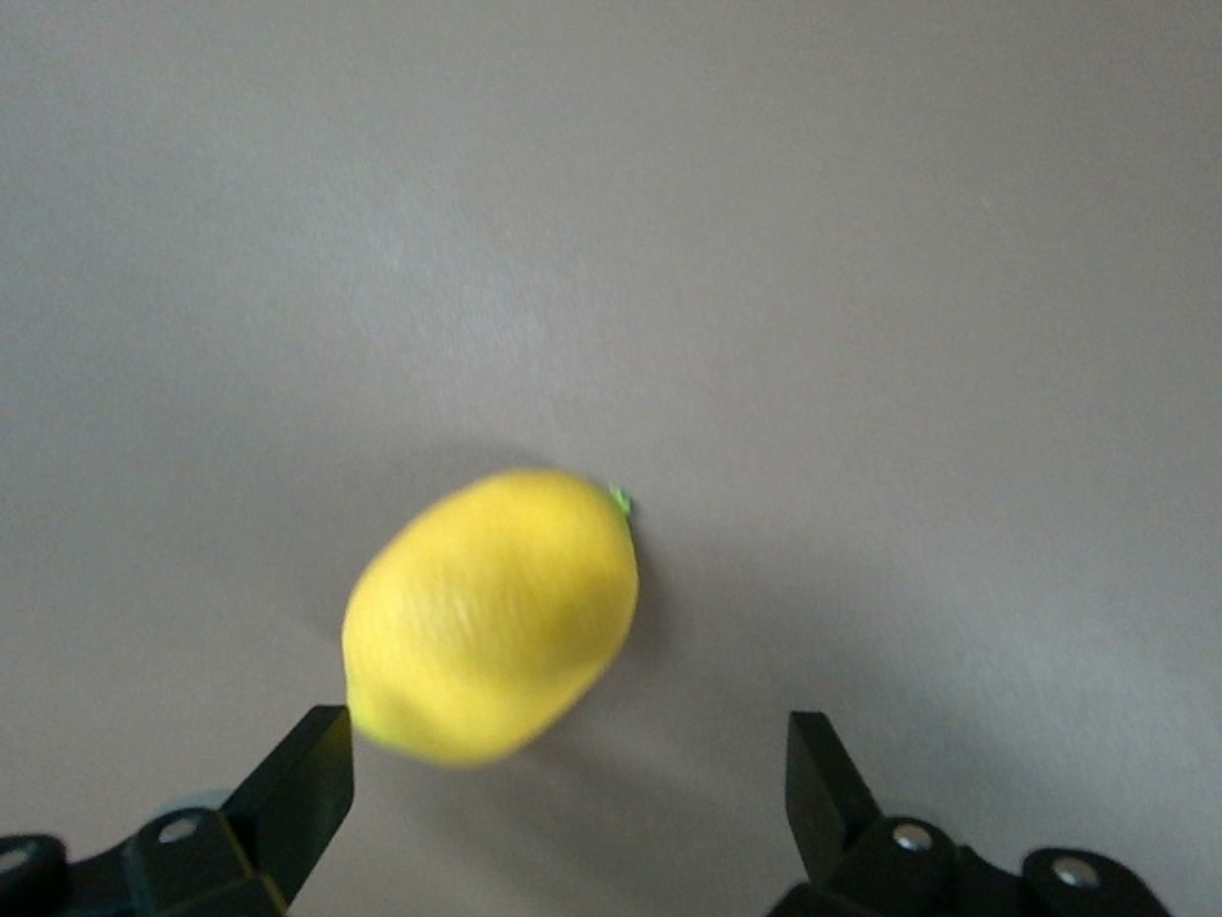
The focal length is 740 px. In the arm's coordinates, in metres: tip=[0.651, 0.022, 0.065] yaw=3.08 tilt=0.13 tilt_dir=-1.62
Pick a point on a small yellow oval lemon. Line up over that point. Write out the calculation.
Small yellow oval lemon: at (491, 618)
Where the gripper would land: (578, 708)
Error right in the picture ≈ -0.020 m
Error up in the picture ≈ 0.026 m
Picture right, in the arm's axes = (cos(yaw), sin(yaw)) = (cos(3.08), sin(3.08)) = (-0.998, 0.062)
Picture up, in the arm's axes = (-sin(yaw), cos(yaw)) = (-0.062, -0.998)
Move = error right × picture right + error up × picture up = -0.020 × (-0.998, 0.062) + 0.026 × (-0.062, -0.998) = (0.018, -0.027) m
New position = tip + move = (0.651, 0.022) + (0.018, -0.027) = (0.669, -0.005) m
Length of the move = √(0.018² + (-0.027)²) = 0.032 m
Already lined up (within 0.02 m)? 0.032 ≥ 0.02, so no
